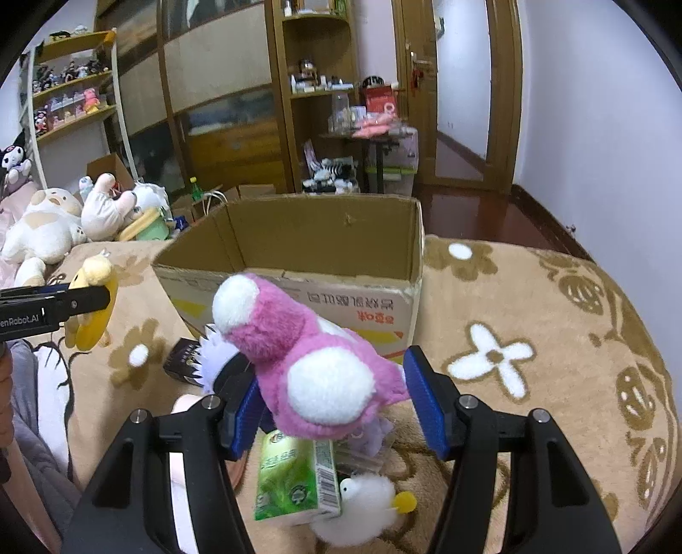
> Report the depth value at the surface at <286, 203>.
I'd estimate 29.3 cm.
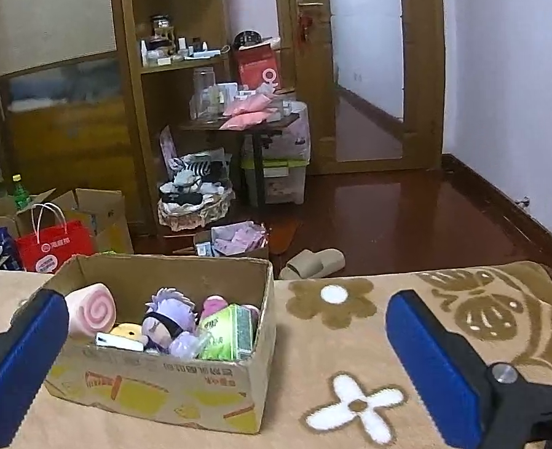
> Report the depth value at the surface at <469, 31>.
I'd estimate 158.3 cm.
